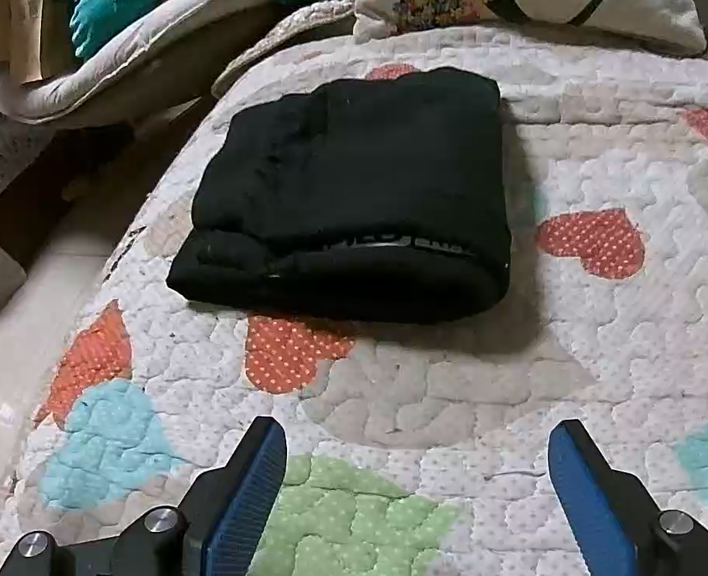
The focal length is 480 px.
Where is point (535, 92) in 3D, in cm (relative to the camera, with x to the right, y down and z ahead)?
(13.5, -15.1, 32.3)

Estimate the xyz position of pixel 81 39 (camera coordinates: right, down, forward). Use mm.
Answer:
(-456, -397, 604)

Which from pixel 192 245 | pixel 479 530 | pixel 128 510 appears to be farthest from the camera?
pixel 192 245

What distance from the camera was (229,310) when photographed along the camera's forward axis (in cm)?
26.6

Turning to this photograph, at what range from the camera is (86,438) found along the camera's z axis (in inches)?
9.02

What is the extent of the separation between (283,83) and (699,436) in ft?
1.519

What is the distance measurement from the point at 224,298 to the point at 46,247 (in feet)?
3.716

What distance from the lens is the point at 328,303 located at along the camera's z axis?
238mm

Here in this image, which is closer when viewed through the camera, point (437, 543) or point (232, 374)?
point (437, 543)

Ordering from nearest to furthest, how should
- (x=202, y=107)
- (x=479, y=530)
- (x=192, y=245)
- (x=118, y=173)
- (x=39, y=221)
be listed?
(x=479, y=530) → (x=192, y=245) → (x=39, y=221) → (x=118, y=173) → (x=202, y=107)

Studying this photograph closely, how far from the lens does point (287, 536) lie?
17.5 centimetres

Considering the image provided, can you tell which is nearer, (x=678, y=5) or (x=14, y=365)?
(x=678, y=5)

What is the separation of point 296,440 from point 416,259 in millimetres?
96

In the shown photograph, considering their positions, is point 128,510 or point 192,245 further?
point 192,245

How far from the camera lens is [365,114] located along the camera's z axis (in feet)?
0.903

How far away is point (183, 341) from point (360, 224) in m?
0.125

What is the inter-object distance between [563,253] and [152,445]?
0.787 ft

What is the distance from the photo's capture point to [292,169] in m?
0.259

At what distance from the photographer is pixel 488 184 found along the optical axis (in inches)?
8.67

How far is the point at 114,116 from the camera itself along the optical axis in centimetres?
66.5

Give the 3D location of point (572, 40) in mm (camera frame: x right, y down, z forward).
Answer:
(209, -249, 390)

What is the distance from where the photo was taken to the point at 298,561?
0.166 meters

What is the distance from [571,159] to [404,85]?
12.2 cm
